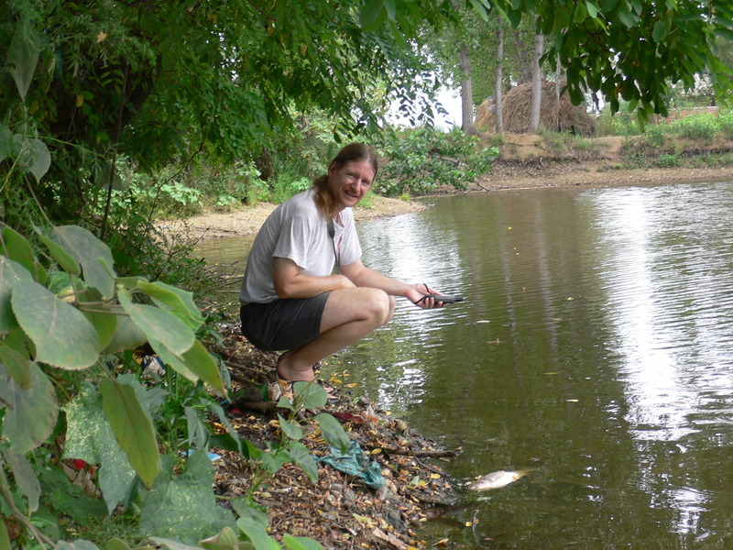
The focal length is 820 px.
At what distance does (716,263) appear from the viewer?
28.9ft

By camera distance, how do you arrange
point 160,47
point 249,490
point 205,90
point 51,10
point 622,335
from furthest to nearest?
point 622,335
point 205,90
point 160,47
point 51,10
point 249,490

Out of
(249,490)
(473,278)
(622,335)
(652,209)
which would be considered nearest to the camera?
(249,490)

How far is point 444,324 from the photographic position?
685 centimetres

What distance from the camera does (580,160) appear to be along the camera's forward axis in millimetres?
31141

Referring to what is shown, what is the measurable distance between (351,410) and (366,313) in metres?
0.56

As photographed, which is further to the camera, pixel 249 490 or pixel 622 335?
pixel 622 335

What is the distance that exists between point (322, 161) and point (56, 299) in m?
15.7

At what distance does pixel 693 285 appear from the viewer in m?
7.64

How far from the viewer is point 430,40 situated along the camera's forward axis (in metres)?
11.5

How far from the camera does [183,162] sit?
604 centimetres

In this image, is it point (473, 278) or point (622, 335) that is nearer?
point (622, 335)

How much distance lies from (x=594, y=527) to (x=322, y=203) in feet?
7.18

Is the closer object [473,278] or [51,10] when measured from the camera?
[51,10]

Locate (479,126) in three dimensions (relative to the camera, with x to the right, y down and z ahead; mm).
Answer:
(5239, -6851, 37938)

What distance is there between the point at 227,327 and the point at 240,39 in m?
2.08

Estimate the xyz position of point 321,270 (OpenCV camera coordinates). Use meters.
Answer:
(-0.25, -0.02, 4.45)

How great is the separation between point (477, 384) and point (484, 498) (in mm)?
1637

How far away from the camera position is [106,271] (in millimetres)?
829

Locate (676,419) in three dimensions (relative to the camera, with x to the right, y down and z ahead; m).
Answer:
(1.56, 0.72, 4.11)

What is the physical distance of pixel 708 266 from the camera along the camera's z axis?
8.69m

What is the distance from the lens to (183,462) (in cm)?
282

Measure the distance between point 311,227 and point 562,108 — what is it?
3364cm
